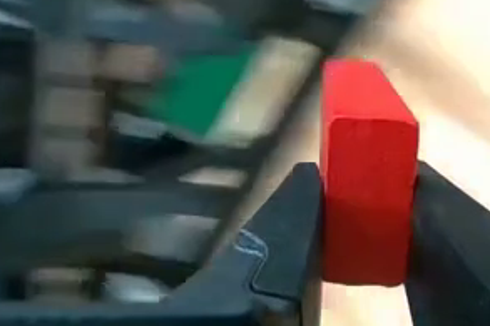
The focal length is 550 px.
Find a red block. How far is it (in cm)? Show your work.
Position in the image: (370, 144)
Opposite edges: (321, 173), (415, 173)
Apparent size = 415 - 321 = 94 px
Physical size ≈ 1.5 cm
Distance from the camera = focal length × physical size / apparent size = 550 × 1.5 / 94 = 8.8 cm
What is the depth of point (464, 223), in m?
0.079
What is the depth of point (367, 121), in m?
0.089
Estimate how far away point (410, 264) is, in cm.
9.1
